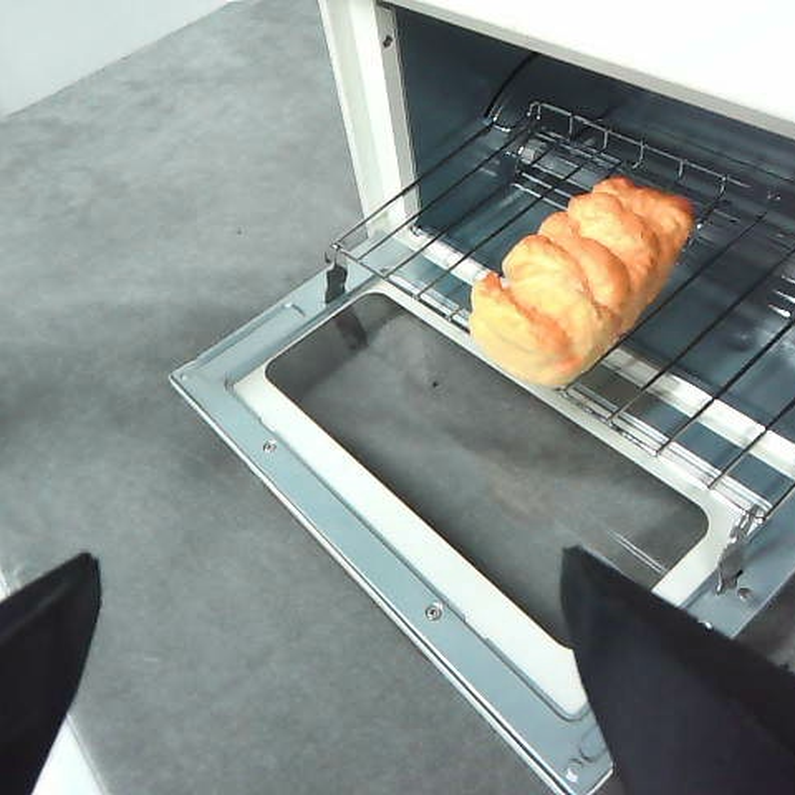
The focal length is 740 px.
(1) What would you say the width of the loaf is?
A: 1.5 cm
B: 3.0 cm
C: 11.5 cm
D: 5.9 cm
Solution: D
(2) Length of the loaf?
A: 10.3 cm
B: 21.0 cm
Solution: A
